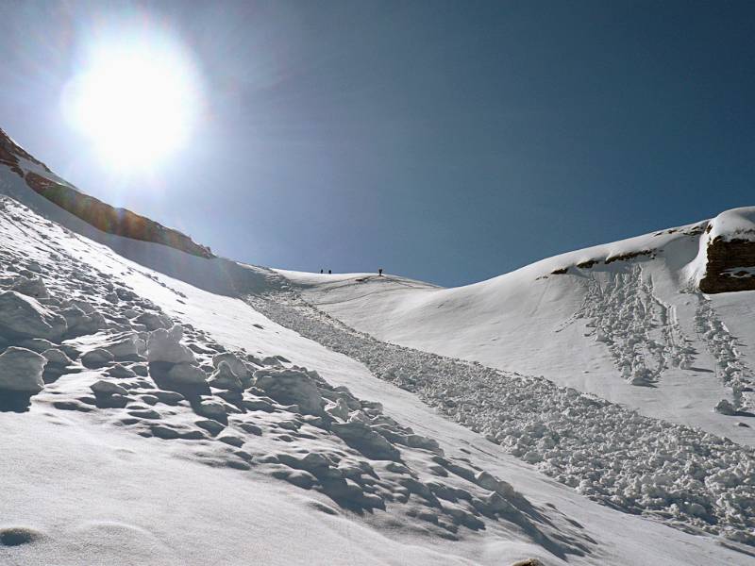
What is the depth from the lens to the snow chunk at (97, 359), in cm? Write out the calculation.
Edges: (81, 362), (112, 354)
Actual size parallel to the image plane ≈ 39.6 cm
Apparent size = √((112 − 81)² + (362 − 354)²) = 32 px
Focal length ≈ 450 px
Depth = focal length × actual size ÷ apparent size = 450 × 39.6 ÷ 32 = 556.9 cm
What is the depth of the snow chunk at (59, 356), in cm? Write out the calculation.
Edges: (41, 354), (71, 359)
Actual size parallel to the image plane ≈ 34.2 cm
Apparent size = √((71 − 41)² + (359 − 354)²) = 30 px
Depth = focal length × actual size ÷ apparent size = 450 × 34.2 ÷ 30 = 513.0 cm
